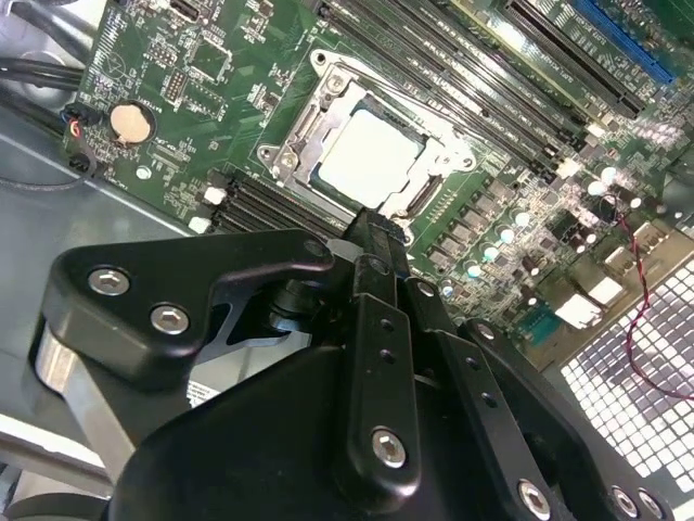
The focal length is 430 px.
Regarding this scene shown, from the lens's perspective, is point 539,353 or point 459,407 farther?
point 539,353

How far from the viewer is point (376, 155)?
227 mm

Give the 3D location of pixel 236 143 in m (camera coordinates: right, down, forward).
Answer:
(-0.059, -0.061, 0.232)

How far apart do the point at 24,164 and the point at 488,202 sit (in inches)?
9.77

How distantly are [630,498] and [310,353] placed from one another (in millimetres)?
67

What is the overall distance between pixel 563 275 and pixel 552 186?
70 millimetres

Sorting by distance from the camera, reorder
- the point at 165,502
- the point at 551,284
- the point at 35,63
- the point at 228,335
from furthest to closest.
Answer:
the point at 551,284 → the point at 35,63 → the point at 228,335 → the point at 165,502

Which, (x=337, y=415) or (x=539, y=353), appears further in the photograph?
(x=539, y=353)

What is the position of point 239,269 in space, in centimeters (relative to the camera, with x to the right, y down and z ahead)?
(-2.3, 0.3, 9.3)

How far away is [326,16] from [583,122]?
0.137 m

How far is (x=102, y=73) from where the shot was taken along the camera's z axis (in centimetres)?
21.5

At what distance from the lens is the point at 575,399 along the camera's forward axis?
24.2cm

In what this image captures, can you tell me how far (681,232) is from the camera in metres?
0.233

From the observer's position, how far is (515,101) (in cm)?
21.8

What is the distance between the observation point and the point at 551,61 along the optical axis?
0.210 m

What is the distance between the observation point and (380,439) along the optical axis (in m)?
0.066

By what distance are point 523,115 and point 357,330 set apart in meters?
0.184

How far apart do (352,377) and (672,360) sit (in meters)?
0.206

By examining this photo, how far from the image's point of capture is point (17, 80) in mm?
227

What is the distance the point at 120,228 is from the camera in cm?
22.6

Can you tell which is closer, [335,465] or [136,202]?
[335,465]

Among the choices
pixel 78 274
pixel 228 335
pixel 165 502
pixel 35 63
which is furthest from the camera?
pixel 35 63

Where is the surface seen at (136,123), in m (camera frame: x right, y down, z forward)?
(-0.109, -0.070, 0.221)
